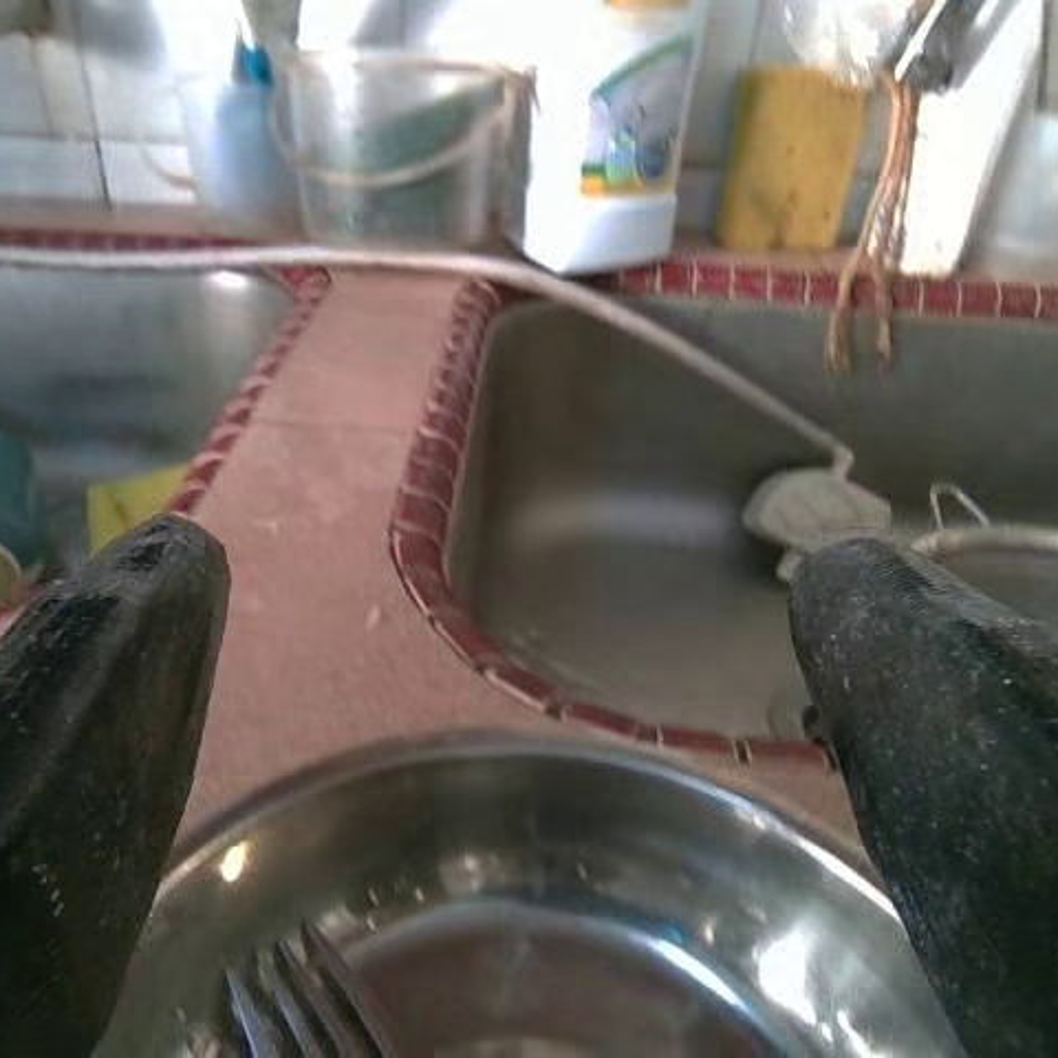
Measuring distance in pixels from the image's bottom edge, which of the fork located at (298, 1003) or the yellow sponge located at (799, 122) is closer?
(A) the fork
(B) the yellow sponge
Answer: A
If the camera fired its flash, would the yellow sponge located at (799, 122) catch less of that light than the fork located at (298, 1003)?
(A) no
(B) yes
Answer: B
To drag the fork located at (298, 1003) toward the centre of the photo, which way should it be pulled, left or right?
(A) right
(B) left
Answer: A
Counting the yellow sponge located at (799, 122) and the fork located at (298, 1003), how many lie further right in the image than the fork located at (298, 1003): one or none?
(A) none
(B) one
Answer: B
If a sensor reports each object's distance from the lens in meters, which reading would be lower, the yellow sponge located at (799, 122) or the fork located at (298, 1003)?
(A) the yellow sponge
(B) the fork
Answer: B
